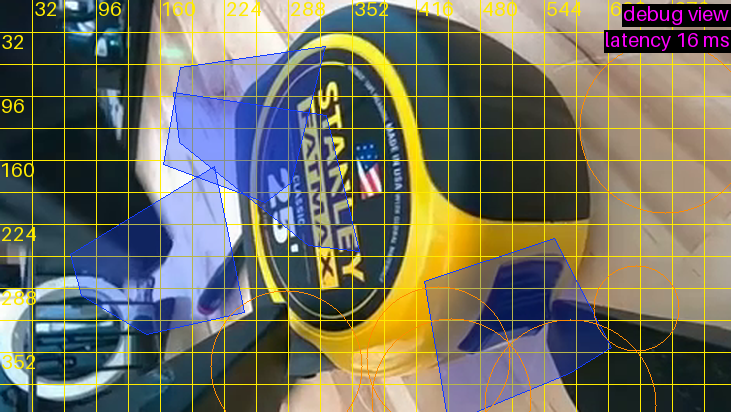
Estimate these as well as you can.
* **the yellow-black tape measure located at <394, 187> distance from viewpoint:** 3.5in
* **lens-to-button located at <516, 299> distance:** 3.6in
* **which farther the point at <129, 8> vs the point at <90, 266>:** The point at <129, 8>
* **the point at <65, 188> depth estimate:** 4.1in
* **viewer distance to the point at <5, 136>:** 3.9in
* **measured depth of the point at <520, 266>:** 3.5in
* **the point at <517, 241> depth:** 3.4in
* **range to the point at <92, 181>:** 4.3in
